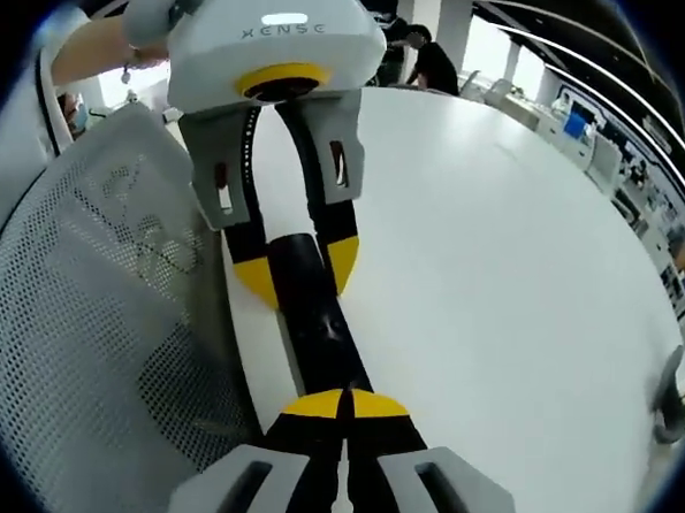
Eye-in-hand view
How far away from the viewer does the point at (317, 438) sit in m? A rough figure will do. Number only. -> 0.06
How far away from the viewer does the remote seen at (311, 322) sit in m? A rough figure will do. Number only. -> 0.14
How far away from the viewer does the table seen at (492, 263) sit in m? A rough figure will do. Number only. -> 0.21
